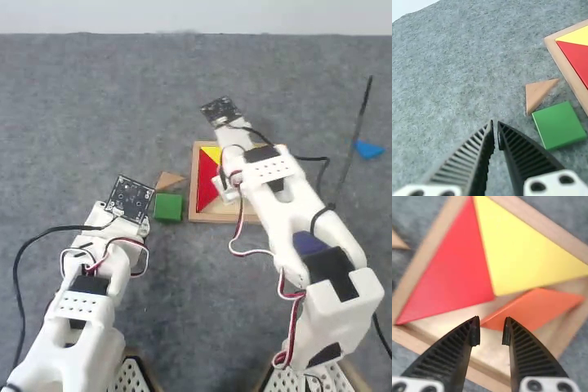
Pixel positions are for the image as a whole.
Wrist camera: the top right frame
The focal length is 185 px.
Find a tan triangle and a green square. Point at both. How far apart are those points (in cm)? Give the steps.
Tan triangle: pixel (537, 92), depth ≈ 18.2 cm
Green square: pixel (559, 124), depth ≈ 15.8 cm
Difference across the image ≈ 3.2 cm
Depth difference = 18.2 - 15.8 = 2.4 cm
Distance = √(difference across the image² + depth difference²) = √(3.2² + 2.4²) = 4.0 cm
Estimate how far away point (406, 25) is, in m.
0.291
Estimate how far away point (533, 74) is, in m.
0.199
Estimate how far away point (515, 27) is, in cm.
24.0
